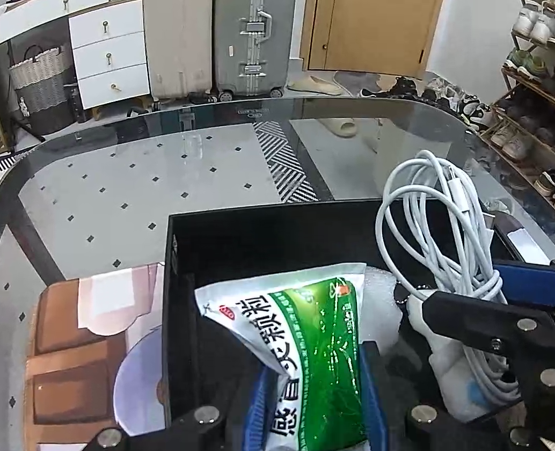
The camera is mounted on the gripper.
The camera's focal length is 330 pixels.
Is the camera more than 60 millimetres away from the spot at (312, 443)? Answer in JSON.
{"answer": true}

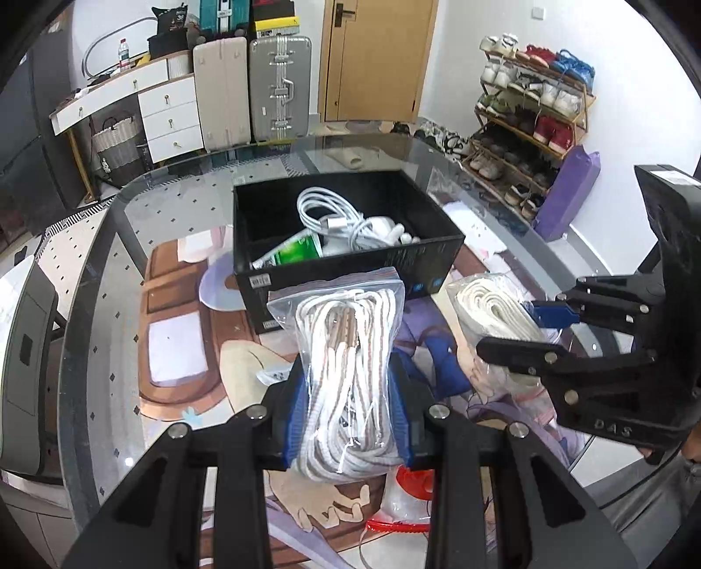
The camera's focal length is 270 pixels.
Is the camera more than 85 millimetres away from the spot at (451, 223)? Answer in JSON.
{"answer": true}

